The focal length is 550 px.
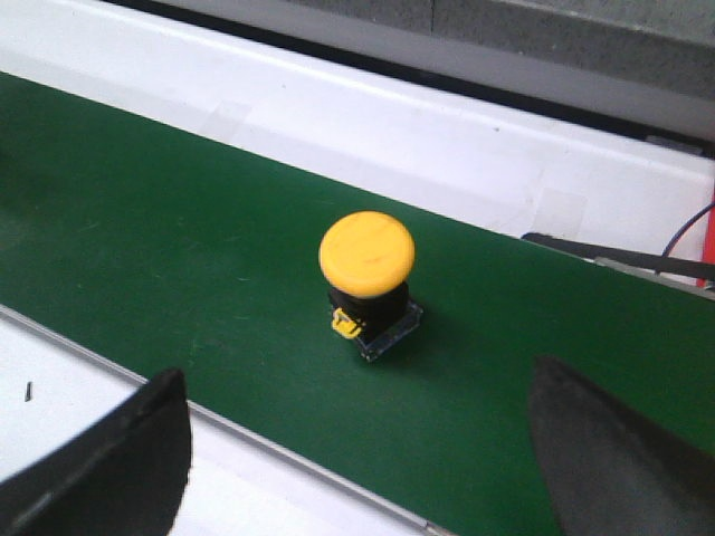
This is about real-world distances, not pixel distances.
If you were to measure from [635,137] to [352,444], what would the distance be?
322 mm

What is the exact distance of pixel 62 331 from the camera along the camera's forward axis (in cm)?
28.8

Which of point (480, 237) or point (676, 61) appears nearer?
point (480, 237)

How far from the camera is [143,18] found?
1.724 feet

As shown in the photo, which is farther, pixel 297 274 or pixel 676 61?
pixel 676 61

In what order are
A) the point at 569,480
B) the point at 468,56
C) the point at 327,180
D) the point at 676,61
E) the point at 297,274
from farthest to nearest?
the point at 468,56 → the point at 676,61 → the point at 327,180 → the point at 297,274 → the point at 569,480

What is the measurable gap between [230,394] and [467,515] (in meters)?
0.118

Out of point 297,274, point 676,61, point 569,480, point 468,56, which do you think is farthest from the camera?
point 468,56

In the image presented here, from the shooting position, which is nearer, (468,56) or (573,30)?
(573,30)

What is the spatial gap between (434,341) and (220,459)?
146 mm

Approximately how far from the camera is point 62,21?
0.531 meters

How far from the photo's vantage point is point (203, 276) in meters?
0.297

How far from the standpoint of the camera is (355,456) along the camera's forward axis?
0.244m

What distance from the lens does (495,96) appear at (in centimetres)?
44.5

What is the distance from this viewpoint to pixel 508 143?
1.373 ft

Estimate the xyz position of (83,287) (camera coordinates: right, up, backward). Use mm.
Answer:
(-146, -17, -299)

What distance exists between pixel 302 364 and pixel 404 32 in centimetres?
28.2

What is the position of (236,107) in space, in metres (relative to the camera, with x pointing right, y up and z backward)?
(-0.098, 0.122, -0.458)

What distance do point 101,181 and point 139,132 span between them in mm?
42

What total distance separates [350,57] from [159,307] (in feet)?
0.953

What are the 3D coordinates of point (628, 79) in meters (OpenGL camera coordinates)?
(0.183, 0.117, -0.371)

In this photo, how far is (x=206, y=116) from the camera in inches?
17.89

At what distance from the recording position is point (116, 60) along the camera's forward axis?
496mm
